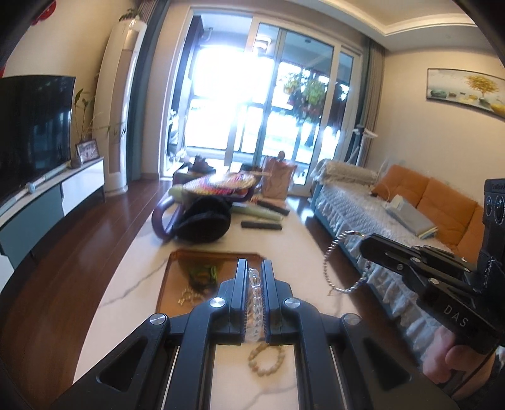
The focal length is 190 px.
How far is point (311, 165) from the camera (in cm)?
232.6
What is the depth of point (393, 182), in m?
1.399
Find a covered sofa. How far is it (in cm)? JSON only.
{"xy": [363, 214], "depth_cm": 111.4}
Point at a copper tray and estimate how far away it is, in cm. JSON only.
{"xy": [170, 284], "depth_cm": 38.6}
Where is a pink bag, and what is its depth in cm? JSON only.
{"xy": [278, 181], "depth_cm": 93.2}
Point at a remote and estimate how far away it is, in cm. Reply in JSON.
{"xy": [261, 225], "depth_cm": 68.7}
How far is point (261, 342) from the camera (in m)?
0.302
